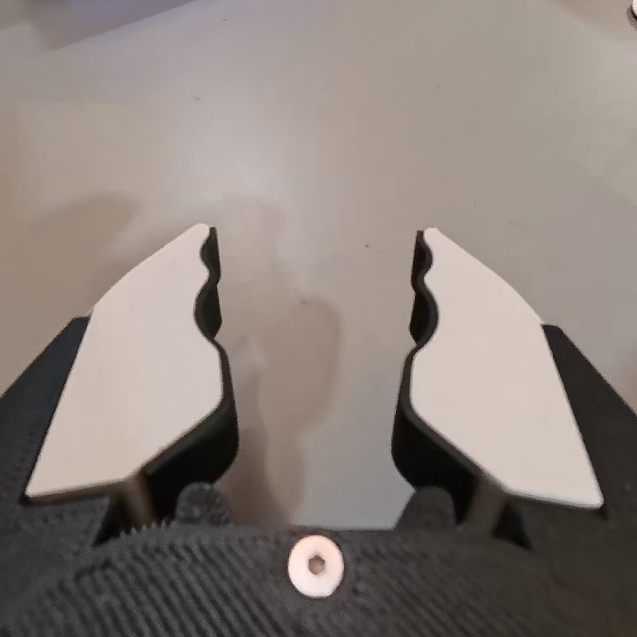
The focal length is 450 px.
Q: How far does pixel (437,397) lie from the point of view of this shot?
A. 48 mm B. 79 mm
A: B. 79 mm
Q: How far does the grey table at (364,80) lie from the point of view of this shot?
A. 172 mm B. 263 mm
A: B. 263 mm
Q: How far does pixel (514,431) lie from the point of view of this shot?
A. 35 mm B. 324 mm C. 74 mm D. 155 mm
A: C. 74 mm
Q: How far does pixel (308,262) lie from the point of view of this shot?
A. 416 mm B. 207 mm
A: B. 207 mm
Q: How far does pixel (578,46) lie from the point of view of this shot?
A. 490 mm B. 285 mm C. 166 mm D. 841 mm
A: B. 285 mm
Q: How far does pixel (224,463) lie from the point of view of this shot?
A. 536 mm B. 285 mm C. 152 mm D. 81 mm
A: D. 81 mm
